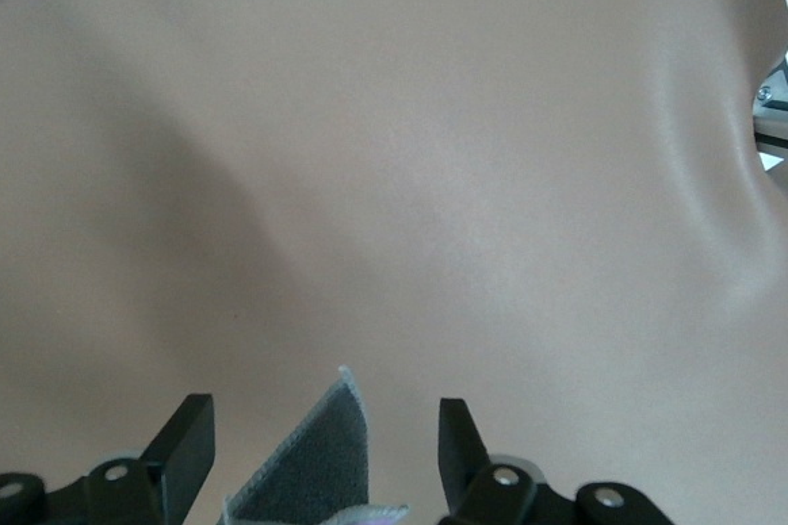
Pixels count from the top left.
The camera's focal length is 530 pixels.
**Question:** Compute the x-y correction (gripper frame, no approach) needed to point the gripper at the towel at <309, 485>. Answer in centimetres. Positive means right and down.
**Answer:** -0.7, 2.7

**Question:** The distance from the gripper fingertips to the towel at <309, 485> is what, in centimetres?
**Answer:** 3.3

